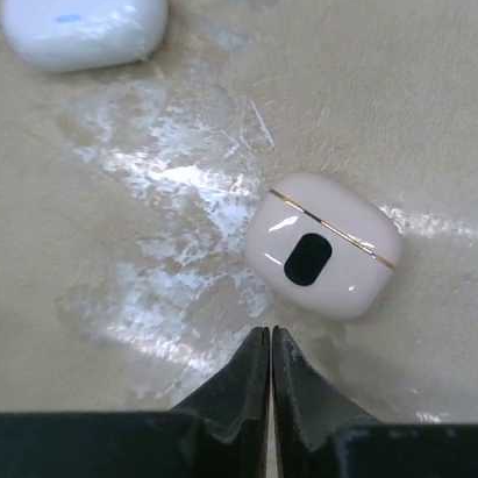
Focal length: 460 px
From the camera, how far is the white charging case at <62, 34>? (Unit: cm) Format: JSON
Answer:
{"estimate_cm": 17.2}
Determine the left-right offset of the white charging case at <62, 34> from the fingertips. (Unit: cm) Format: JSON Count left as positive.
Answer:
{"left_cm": 7.9}
